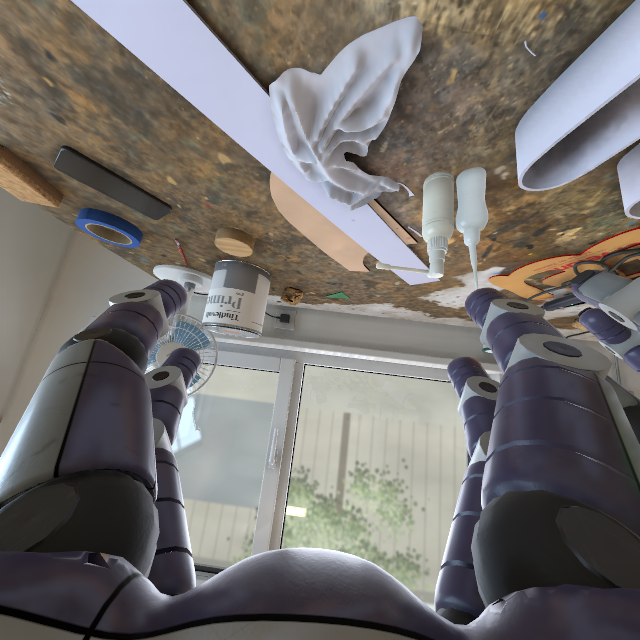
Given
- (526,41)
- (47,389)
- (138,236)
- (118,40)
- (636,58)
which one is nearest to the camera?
(47,389)

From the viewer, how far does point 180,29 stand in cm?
21.3

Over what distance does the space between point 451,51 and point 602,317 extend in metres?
0.294

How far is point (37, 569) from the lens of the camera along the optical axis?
35 mm

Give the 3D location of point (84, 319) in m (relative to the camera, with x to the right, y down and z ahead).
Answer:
(-1.011, -0.002, 1.084)

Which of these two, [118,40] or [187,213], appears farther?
[187,213]

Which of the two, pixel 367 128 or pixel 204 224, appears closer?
pixel 367 128

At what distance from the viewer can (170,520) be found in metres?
0.098

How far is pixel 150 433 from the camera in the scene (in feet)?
0.243

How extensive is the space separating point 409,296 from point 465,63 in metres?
0.597

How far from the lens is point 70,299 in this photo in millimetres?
1105

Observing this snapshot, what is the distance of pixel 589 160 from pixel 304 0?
28.1cm

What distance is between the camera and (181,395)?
17.1 cm

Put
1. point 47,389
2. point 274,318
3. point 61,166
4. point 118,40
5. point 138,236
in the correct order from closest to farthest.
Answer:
point 47,389 < point 118,40 < point 61,166 < point 138,236 < point 274,318

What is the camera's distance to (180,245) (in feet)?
2.021

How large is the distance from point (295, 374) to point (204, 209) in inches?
30.96

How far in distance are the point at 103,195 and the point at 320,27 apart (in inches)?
18.61

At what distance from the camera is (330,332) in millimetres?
1062

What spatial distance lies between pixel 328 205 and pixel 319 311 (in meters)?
0.698

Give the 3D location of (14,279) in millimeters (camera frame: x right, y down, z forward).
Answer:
(-1189, -158, 983)

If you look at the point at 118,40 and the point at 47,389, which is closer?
the point at 47,389

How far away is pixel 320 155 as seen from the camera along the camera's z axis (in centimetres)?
28.9

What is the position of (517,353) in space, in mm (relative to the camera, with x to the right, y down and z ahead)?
(82, 14, 104)
